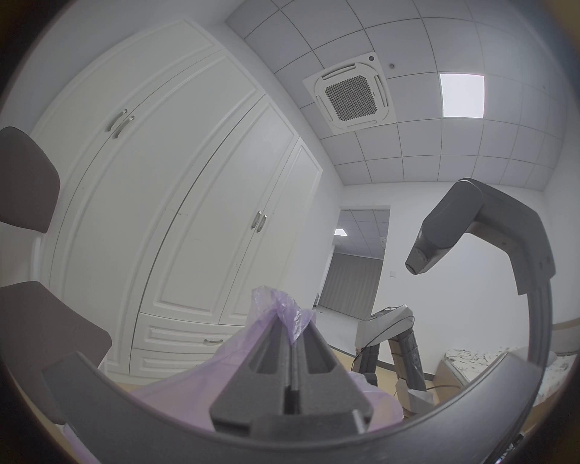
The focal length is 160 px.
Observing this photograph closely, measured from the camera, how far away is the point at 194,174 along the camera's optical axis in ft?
1.91

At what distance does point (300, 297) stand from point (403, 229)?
6.233 ft

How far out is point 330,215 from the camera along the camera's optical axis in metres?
2.73

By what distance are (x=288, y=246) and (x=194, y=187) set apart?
0.70 metres

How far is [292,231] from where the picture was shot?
1.11 meters

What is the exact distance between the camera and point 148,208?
0.46m

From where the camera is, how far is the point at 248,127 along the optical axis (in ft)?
2.45

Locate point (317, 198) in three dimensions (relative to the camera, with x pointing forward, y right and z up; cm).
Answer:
(235.7, 43.5, 52.1)

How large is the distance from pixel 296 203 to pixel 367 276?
6.17 m

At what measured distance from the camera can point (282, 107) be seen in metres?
1.63

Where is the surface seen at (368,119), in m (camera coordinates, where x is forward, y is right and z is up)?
(1.597, 1.015, 1.445)

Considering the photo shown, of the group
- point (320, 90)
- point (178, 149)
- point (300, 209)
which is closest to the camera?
point (178, 149)

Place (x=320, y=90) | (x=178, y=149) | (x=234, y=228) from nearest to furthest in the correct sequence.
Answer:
1. (x=178, y=149)
2. (x=234, y=228)
3. (x=320, y=90)

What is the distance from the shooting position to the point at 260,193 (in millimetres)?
863

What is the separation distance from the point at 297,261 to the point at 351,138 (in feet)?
6.46

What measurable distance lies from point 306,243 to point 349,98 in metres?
1.98

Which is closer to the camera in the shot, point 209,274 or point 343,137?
point 209,274

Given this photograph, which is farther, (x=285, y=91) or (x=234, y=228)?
(x=285, y=91)

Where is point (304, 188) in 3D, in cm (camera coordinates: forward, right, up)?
(117.3, 11.5, 34.3)

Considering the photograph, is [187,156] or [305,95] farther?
[305,95]

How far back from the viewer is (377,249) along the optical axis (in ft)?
18.27

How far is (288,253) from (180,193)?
762 millimetres

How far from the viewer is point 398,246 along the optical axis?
205.7cm
